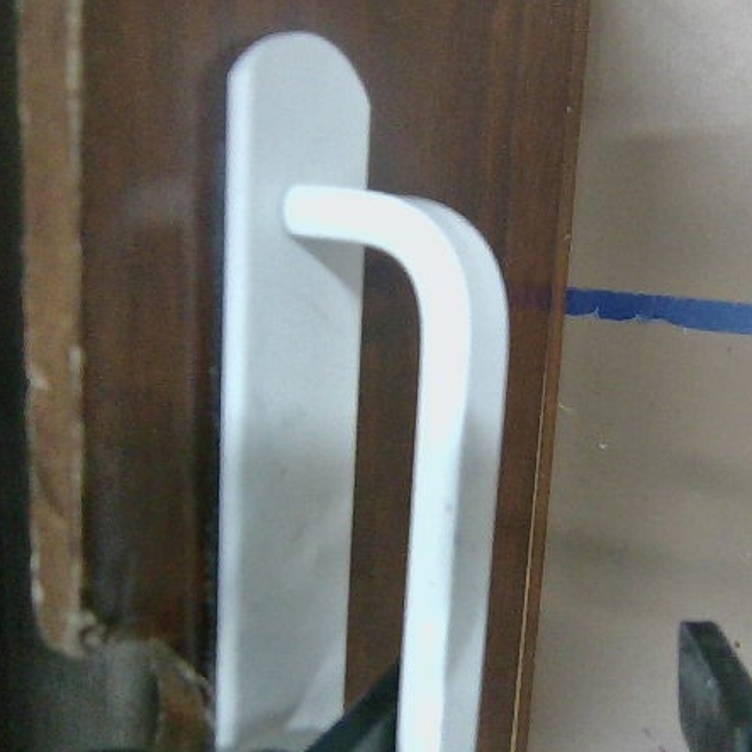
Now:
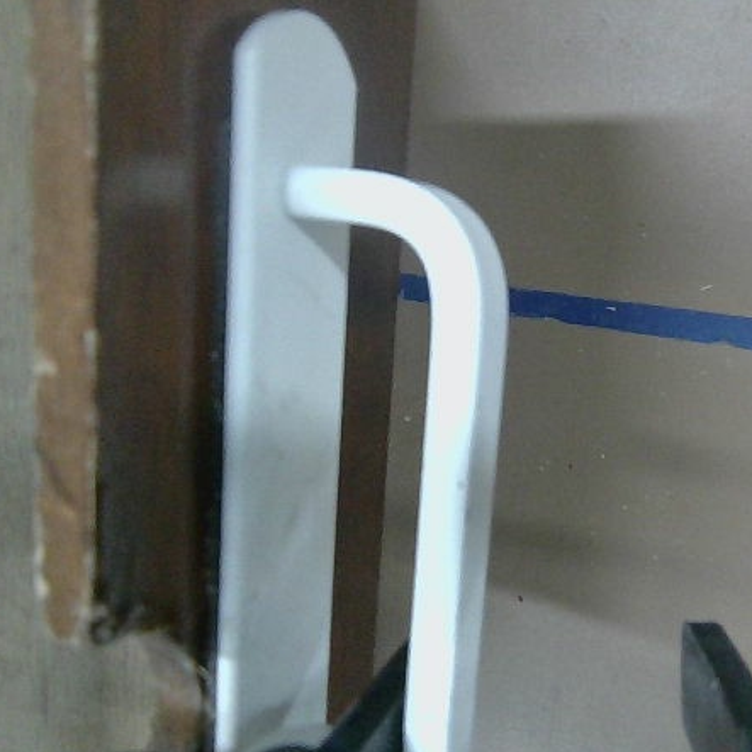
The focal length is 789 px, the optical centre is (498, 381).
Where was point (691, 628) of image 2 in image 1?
on the gripper
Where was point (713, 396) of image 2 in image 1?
out of view
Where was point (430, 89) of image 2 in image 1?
[630, 94]
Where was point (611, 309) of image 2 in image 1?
out of view
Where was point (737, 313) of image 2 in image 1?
out of view
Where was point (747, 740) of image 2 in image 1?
on the gripper
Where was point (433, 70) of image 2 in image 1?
[634, 74]
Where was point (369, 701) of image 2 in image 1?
on the gripper
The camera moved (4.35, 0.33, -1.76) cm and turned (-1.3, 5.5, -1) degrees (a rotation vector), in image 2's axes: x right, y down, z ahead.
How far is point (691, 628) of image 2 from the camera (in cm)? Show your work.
Same point in image 1: it moves with the camera, so can't triangulate
Depth ≈ 15.1 cm
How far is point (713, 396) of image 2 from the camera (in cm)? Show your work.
Same point in image 1: out of view, so can't triangulate
Depth ≈ 24.7 cm
